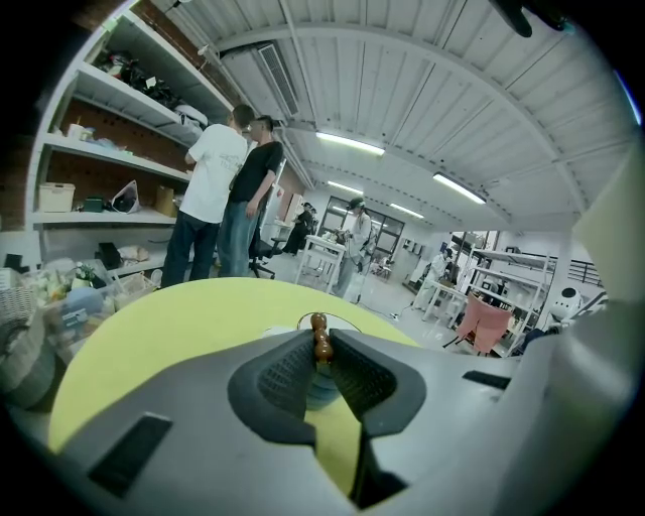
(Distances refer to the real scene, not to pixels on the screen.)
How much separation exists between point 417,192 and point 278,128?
5208mm

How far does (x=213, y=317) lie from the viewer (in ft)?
0.902

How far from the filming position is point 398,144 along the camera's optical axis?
9.820 feet

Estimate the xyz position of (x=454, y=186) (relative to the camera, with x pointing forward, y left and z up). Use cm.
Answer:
(284.0, -316.6, 168.4)

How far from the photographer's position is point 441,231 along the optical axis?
5.815 meters

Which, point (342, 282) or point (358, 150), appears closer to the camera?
point (342, 282)

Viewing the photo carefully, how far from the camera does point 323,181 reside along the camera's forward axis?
19.754ft

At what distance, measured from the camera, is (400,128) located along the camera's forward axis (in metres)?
2.427

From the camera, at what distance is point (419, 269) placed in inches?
246.79

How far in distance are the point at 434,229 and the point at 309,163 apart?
616.2 cm

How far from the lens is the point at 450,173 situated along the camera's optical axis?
3074 millimetres

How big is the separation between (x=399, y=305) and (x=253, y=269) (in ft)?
12.589

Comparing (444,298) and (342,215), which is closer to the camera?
(444,298)

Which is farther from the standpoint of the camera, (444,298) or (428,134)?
(444,298)

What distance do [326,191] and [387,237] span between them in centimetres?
323.1

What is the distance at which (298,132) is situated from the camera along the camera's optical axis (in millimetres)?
3856

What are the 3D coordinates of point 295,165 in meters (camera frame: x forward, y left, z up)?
(5.472, 1.078, 3.584)

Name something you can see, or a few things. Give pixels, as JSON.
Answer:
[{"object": "brown beaded wooden handle", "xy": [320, 342]}, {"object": "round yellow table", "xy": [161, 342]}, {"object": "blue cup", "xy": [318, 387]}]
